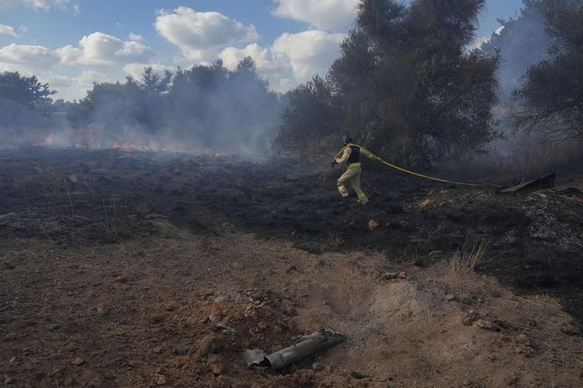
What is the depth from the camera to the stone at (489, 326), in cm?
385.8
